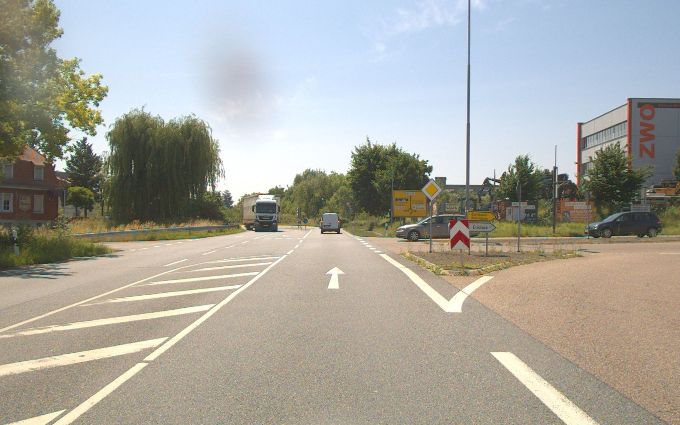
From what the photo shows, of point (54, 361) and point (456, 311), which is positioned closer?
point (54, 361)

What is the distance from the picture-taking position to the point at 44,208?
79.3 metres

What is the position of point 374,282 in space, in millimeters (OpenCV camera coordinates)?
(792, 1544, 15064)

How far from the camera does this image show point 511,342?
26.4ft

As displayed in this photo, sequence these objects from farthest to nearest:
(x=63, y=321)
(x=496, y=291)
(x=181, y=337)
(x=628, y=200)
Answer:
(x=628, y=200) → (x=496, y=291) → (x=63, y=321) → (x=181, y=337)

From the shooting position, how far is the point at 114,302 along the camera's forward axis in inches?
473

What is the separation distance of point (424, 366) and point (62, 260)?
1908cm

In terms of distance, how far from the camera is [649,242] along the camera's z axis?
103 ft

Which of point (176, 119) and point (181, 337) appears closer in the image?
point (181, 337)

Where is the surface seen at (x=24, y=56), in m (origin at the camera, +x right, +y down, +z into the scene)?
(-10.09, -4.74, 20.99)

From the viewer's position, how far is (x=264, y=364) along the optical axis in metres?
6.85

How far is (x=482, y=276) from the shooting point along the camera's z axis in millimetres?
15726

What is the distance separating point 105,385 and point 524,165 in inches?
1981

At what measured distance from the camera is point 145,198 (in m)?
78.4

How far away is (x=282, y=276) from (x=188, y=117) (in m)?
65.0

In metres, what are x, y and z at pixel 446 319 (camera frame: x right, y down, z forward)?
(1.61, 1.53, 9.73)

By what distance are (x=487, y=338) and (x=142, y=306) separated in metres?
6.12

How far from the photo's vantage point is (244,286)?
14.4 m

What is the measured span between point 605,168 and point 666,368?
49230 mm

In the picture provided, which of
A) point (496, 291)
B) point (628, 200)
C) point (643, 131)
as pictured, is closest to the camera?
point (496, 291)

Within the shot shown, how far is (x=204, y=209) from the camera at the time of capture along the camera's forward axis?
74.9m

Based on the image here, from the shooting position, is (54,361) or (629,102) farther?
(629,102)

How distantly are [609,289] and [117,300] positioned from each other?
9.99 meters
